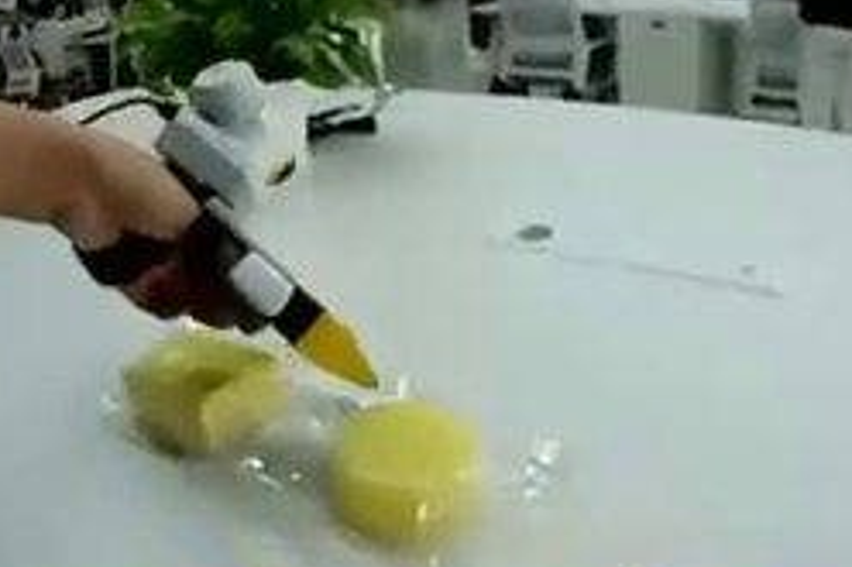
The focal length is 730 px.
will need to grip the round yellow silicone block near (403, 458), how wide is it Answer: Probably around 0.077 meters.
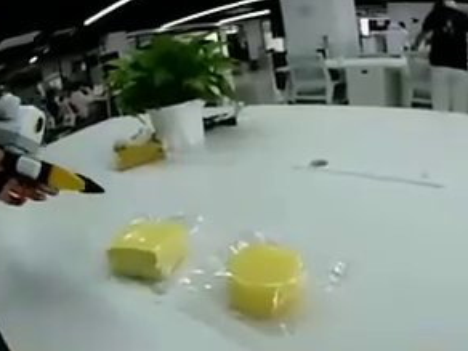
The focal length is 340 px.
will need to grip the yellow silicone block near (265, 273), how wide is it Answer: Probably around 0.073 meters.
